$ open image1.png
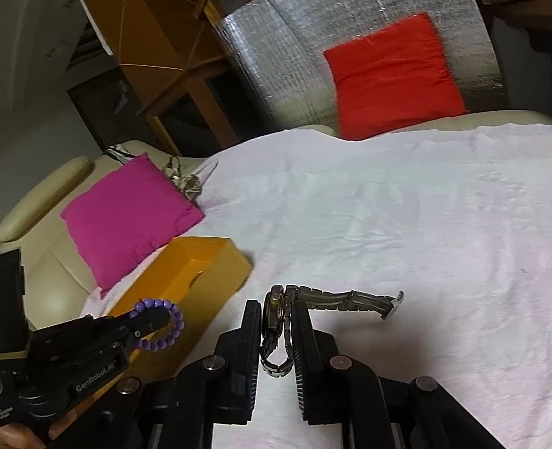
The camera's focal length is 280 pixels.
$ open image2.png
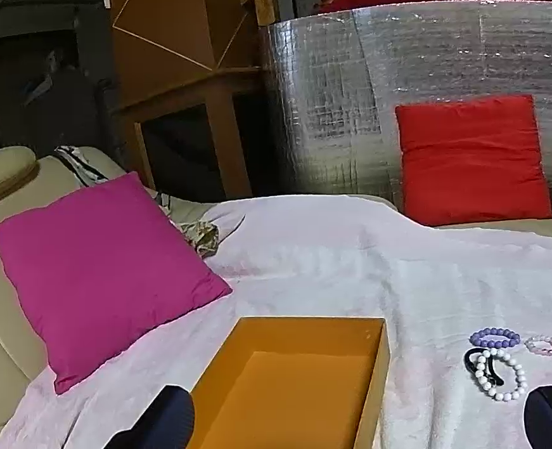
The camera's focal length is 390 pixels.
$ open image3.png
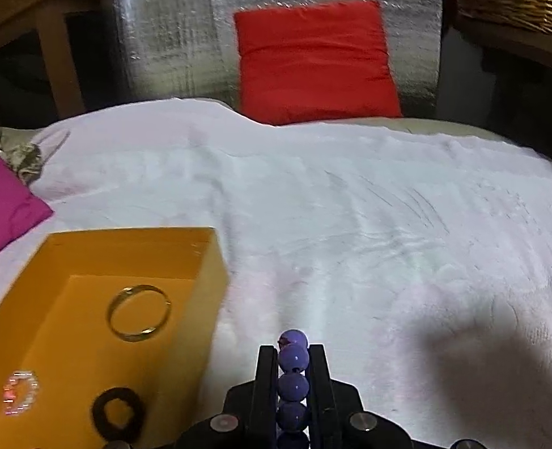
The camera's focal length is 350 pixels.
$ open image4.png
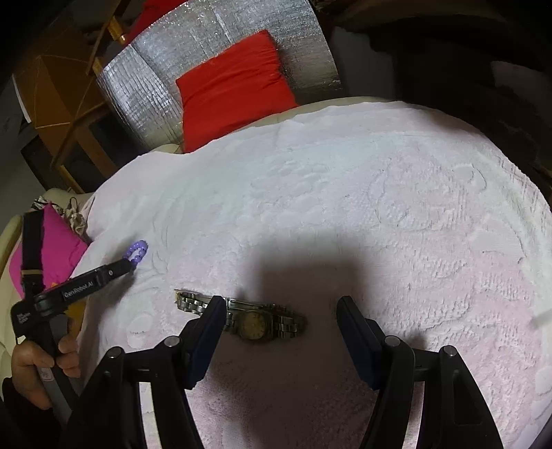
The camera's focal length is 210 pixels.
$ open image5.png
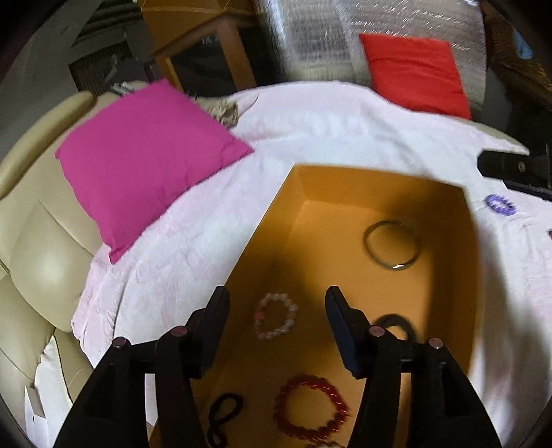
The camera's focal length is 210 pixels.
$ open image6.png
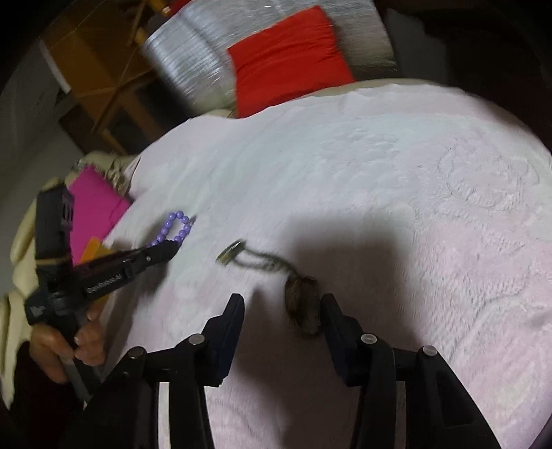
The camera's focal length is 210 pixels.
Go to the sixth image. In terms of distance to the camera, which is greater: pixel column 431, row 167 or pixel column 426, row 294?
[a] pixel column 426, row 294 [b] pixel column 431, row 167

[b] pixel column 431, row 167

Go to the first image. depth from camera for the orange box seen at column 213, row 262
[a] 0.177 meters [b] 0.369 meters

[b] 0.369 meters

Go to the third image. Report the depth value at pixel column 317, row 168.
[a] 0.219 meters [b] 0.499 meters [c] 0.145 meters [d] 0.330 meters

[b] 0.499 meters

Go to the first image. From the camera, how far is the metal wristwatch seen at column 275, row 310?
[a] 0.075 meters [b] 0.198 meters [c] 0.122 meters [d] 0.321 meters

[c] 0.122 meters

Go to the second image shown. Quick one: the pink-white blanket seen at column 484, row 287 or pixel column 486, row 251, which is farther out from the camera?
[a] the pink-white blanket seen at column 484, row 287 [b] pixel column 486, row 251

[b] pixel column 486, row 251

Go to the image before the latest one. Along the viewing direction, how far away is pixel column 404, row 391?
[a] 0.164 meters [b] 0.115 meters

[b] 0.115 meters

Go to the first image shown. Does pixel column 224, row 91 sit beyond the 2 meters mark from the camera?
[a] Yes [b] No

[b] No

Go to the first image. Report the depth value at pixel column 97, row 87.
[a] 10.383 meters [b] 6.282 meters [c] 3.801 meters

[c] 3.801 meters

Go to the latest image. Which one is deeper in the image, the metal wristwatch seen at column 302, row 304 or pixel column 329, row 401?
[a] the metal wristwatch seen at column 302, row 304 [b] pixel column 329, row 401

[a] the metal wristwatch seen at column 302, row 304

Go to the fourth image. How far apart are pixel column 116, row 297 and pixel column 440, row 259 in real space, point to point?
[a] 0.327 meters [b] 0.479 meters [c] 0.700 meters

[a] 0.327 meters

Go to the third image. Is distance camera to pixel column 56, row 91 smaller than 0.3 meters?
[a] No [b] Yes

[a] No

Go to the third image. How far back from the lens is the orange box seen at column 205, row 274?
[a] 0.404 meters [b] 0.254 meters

[b] 0.254 meters

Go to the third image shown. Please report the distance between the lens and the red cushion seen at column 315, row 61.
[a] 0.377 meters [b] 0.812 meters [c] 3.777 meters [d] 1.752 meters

[b] 0.812 meters

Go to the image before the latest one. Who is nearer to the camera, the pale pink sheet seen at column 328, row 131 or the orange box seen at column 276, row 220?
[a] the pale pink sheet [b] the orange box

[b] the orange box

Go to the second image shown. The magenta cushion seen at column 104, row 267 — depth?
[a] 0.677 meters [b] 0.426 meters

[a] 0.677 meters

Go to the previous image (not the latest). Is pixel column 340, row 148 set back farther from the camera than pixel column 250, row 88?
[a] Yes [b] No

[b] No

